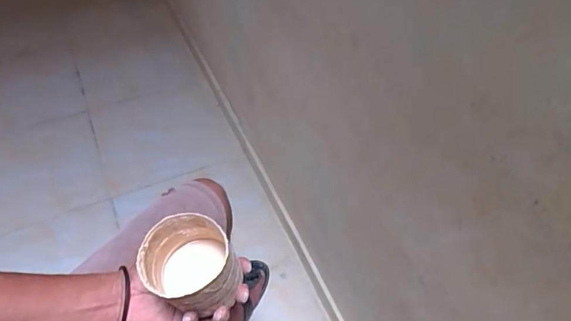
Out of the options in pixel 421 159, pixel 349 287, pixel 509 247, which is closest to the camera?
pixel 509 247

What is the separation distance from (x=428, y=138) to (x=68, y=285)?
0.412 metres

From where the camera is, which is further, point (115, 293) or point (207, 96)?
point (207, 96)

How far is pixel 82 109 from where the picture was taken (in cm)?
145.2

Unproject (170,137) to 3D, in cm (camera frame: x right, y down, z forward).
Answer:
(-37.1, -7.6, 138.5)

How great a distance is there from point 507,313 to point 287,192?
64.9cm

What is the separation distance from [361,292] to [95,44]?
58.12 inches

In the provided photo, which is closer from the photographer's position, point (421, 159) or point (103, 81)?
point (421, 159)

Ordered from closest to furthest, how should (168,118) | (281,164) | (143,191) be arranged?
(281,164)
(143,191)
(168,118)

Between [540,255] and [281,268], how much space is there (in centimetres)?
82.3

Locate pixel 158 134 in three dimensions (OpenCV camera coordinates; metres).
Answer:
(-0.414, -0.085, 1.391)

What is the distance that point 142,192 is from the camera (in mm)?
1245

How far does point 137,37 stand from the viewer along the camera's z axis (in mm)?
1730

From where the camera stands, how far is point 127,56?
1.675 meters

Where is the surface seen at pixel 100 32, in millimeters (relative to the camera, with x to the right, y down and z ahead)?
(-750, -524, 1742)

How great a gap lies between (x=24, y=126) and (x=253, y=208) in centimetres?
90.2

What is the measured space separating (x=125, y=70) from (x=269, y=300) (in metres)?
1.063

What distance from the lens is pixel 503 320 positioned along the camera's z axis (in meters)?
0.425

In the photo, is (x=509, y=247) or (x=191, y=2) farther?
(x=191, y=2)

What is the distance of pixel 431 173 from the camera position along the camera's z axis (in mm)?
441

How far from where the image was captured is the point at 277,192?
3.561 ft

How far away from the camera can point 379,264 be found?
0.676 m

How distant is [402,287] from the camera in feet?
2.034
